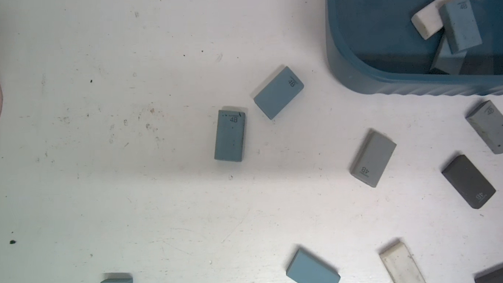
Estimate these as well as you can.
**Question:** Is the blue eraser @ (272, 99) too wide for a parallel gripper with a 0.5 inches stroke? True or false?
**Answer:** true

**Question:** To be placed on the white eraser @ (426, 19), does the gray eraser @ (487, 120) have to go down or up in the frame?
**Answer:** up

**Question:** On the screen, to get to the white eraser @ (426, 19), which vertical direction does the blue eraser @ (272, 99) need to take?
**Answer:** up

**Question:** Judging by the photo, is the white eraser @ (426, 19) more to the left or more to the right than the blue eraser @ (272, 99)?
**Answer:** right

